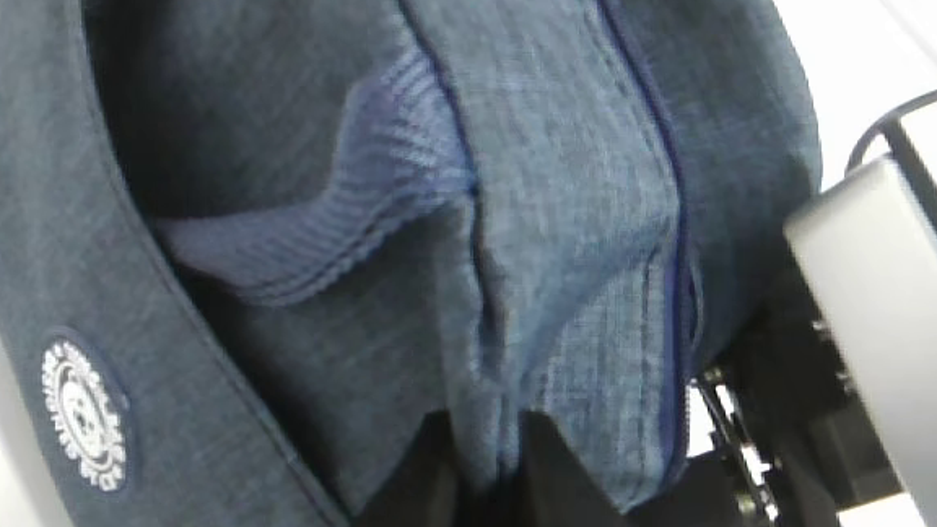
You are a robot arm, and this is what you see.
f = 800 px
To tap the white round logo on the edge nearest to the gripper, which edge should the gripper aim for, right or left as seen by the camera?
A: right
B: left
A
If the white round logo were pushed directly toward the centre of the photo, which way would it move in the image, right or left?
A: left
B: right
B
